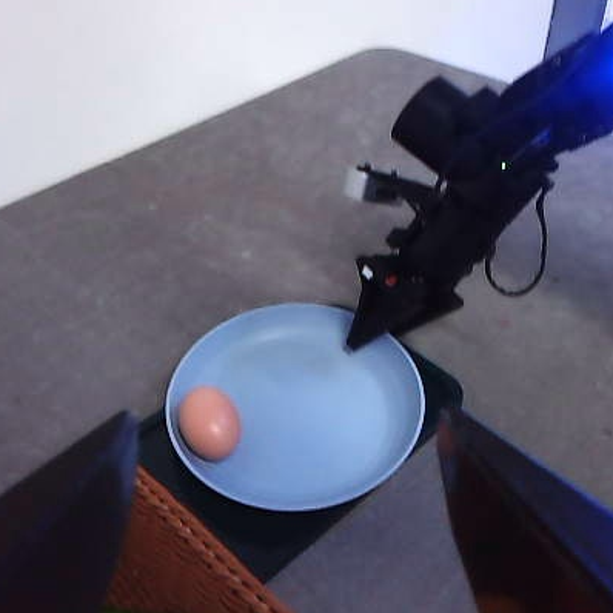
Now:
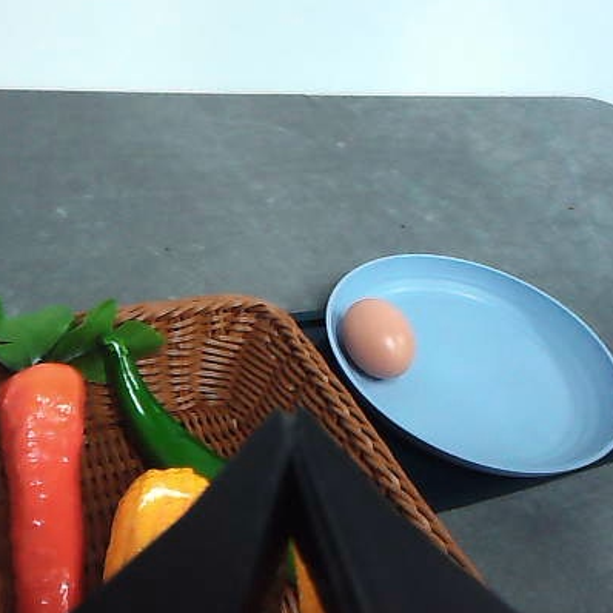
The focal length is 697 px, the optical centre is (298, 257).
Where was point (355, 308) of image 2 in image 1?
[187, 406]
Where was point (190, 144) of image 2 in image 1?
[10, 271]
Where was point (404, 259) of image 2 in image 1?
[224, 326]
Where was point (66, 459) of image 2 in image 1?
out of view
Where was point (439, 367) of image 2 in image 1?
[277, 415]
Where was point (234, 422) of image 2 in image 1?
hidden
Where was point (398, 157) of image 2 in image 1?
[206, 199]
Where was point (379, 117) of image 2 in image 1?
[181, 159]
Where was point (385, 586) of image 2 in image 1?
on the gripper
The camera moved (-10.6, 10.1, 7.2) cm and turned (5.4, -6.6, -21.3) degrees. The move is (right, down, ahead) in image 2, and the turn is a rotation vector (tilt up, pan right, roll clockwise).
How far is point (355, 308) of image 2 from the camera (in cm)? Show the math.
In image 1: (187, 406)
Lens distortion: small
With the camera's turn undone = (187, 406) rotated by (-5.4, 6.6, 21.3) degrees = (206, 435)
Parallax in x = 206 - 355 = -149 px
Pixels from centre = 206 - 298 = -92 px
Depth = (focal length * move right - pixels from centre * move ahead) / parallax = (697 * (-10.6) - (-92) * 7.2) / (-149) = (-7388.2 - (-662.4)) / (-149) = -6725.8 / (-149) = 45.1 cm
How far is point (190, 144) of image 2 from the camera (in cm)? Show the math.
In image 1: (10, 271)
Lens distortion: small
With the camera's turn undone = (10, 271) rotated by (-5.4, 6.6, 21.3) degrees = (101, 246)
Parallax in y = 246 - 144 = 102 px
Pixels from centre = 246 - 257 = -11 px
Depth = (focal length * move down - pixels from centre * move ahead) / parallax = (697 * 10.1 - (-11) * 7.2) / 102 = (7039.7 - (-79.2)) / 102 = 7118.9 / 102 = 69.8 cm
